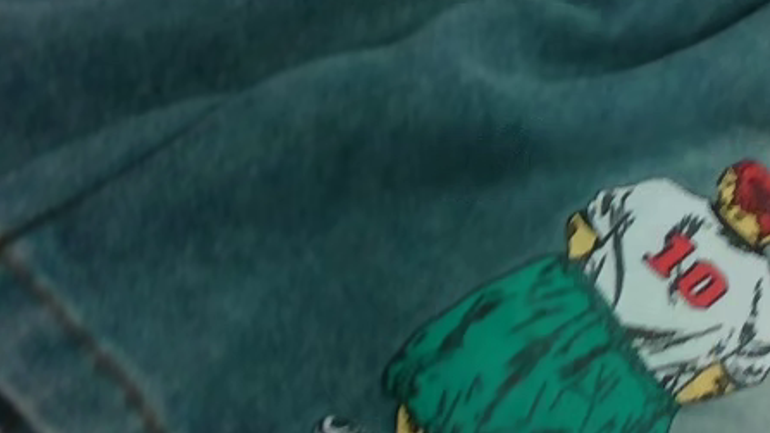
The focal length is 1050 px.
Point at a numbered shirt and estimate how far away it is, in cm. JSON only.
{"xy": [693, 295], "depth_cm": 25.3}
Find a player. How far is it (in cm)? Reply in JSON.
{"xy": [571, 359], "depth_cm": 23.0}
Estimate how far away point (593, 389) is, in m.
0.230
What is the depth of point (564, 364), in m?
0.229
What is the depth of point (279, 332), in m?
0.204
